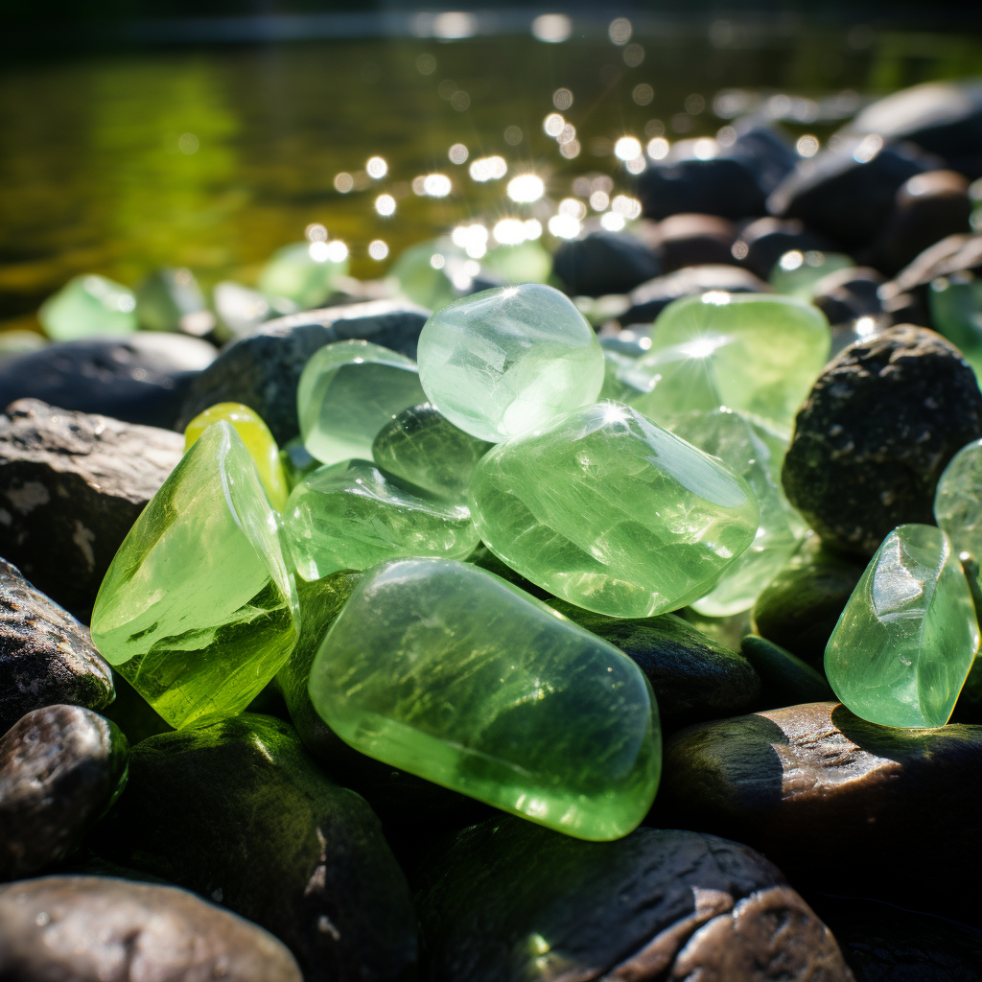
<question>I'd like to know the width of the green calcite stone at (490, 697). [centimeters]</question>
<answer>2.6 cm wide.</answer>
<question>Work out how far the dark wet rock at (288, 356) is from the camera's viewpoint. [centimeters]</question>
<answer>It's about 24.7 cm away.</answer>
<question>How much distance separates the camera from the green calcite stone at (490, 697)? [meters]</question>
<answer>Its depth is about 0.161 m.</answer>
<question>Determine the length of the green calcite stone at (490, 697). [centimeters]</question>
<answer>It's about 4.5 cm long.</answer>
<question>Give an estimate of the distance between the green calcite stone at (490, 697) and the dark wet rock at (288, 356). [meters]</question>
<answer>~0.108 m</answer>
